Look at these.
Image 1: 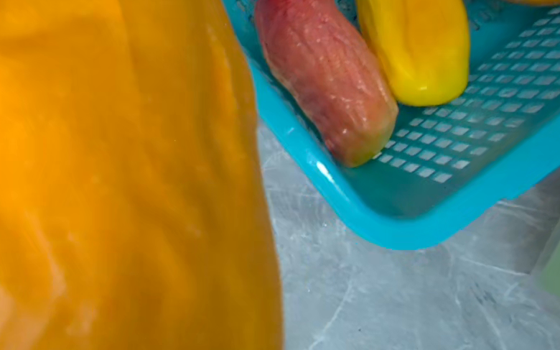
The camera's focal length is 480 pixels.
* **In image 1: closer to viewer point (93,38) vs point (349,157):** Point (93,38).
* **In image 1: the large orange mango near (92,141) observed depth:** 5.9 cm.
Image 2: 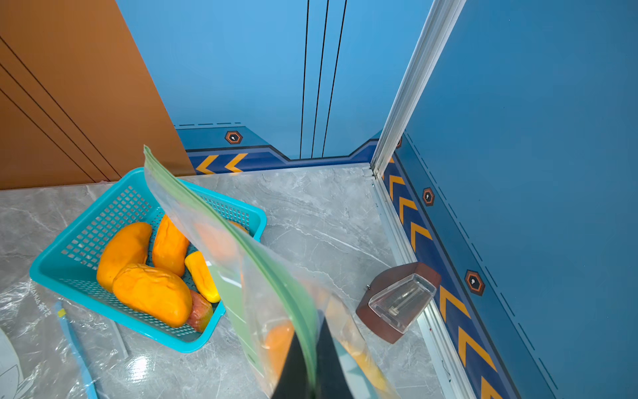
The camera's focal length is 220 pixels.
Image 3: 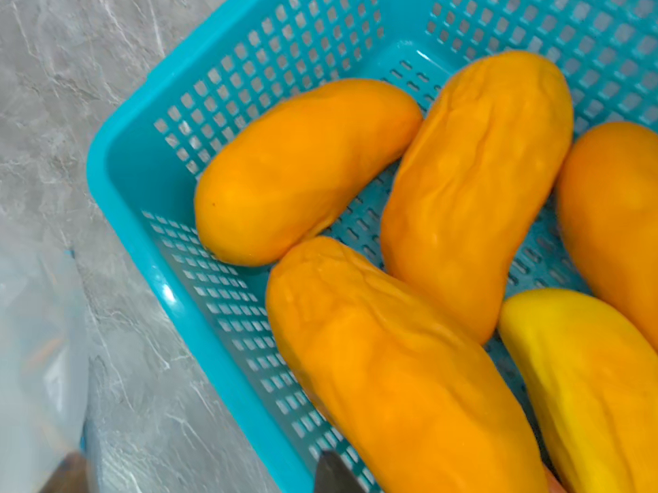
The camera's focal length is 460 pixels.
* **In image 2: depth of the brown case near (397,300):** 38.7 cm.
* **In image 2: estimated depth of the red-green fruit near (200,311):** 42.2 cm.
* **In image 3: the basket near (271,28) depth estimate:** 27.1 cm.
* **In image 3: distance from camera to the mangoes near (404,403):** 19.3 cm.
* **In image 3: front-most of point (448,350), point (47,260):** Point (448,350).
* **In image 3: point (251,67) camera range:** 28.3 cm.
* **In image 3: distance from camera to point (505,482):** 18.2 cm.
